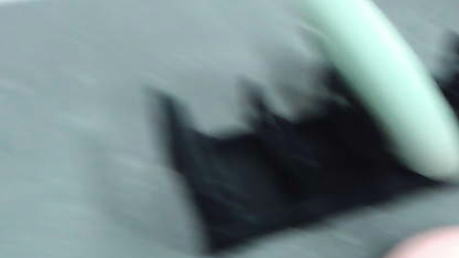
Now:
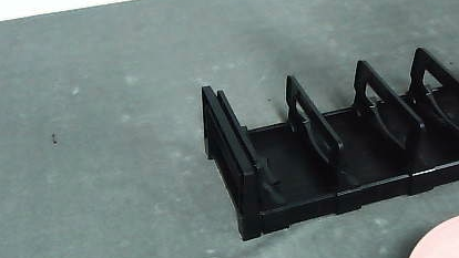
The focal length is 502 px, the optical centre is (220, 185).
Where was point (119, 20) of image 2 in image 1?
[76, 14]
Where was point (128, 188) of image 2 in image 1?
[85, 203]
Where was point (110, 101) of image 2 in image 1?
[66, 104]
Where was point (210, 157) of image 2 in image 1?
[173, 167]
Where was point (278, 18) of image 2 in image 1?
[244, 14]
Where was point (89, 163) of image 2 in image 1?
[43, 174]
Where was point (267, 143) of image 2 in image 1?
[233, 151]
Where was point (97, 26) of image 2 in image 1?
[52, 20]
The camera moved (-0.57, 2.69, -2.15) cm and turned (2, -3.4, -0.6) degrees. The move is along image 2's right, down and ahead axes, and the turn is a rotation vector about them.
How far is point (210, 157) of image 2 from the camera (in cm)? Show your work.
In image 1: (173, 167)
Lens distortion: small
With the camera's turn undone = (173, 167) rotated by (-2, 3.4, 0.6) degrees = (203, 184)
Parallax in y = 184 − 157 = 27 px
Pixels from centre = 184 − 185 = -1 px
Depth = (focal length × move down − pixels from centre × move ahead) / parallax = (502 × 2.69 − (-1) × (-2.15)) / 27 = (1350.38 − 2.15) / 27 = 1348.23 / 27 = 49.9 cm
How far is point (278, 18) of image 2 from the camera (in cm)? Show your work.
In image 1: (244, 14)
Lens distortion: small
With the camera's turn undone = (244, 14) rotated by (-2, 3.4, 0.6) degrees = (275, 33)
Parallax in y = 33 − 18 = 15 px
Pixels from centre = 33 − 185 = -152 px
Depth = (focal length × move down − pixels from centre × move ahead) / parallax = (502 × 2.69 − (-152) × (-2.15)) / 15 = (1350.38 − 326.8) / 15 = 1023.58 / 15 = 68.2 cm
